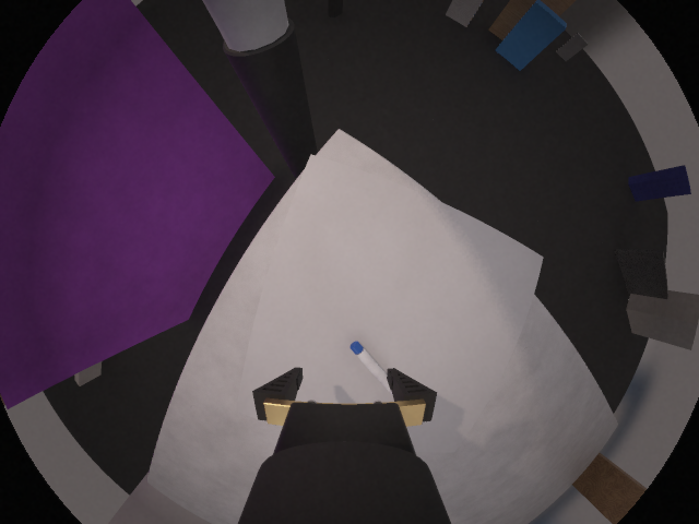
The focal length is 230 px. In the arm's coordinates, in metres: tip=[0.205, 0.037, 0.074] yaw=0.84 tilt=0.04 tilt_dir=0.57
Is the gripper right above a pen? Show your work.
Pen: pixel (370, 364)
Where the gripper would land: (343, 350)
Offset right in the picture ≈ 0.024 m
Offset up in the picture ≈ -0.010 m
Picture right, in the arm's axes = (cos(yaw), sin(yaw)) = (cos(0.84), sin(0.84)) = (0.667, 0.745)
Picture up, in the arm's axes = (-sin(yaw), cos(yaw)) = (-0.745, 0.667)
Move = offset right × picture right + offset up × picture up = 0.024 × (0.667, 0.745) + (-0.010) × (-0.745, 0.667) = (0.023, 0.011) m
Goal = tip + move = (0.205, 0.037) + (0.023, 0.011) = (0.228, 0.048) m
Length of the move = √(0.023² + 0.011²) = 0.025 m
Lined up (within 0.02 m)? 0.025 ≥ 0.02, so no
